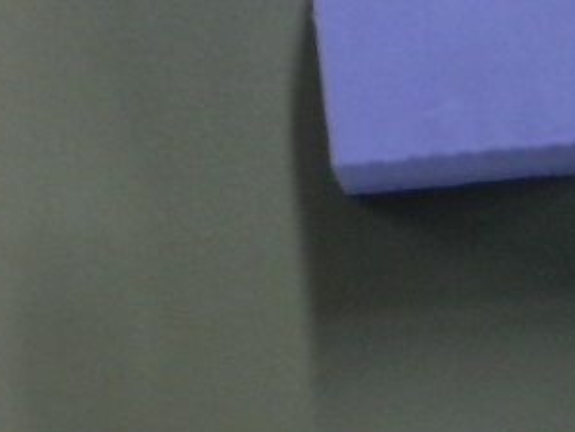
- If I drew a straight line from pixel x=260, y=327 to pixel x=92, y=425, how long would it be?
(A) 23 millimetres
(B) 43 millimetres
(C) 83 millimetres
- B
- What's the 3D distance pixel x=234, y=411 to pixel x=182, y=86?
(A) 73 millimetres
(B) 133 millimetres
- A
- Less than 90 millimetres between the lens and pixel x=260, y=327?
(A) No
(B) Yes
- A
- How distant is pixel x=58, y=293 from pixel x=442, y=192?
(A) 170 millimetres
(B) 89 millimetres
- B
- I want to know how far pixel x=234, y=411 is from the camera.
(A) 434 millimetres
(B) 90 millimetres
(C) 197 millimetres
(D) 953 millimetres
- C
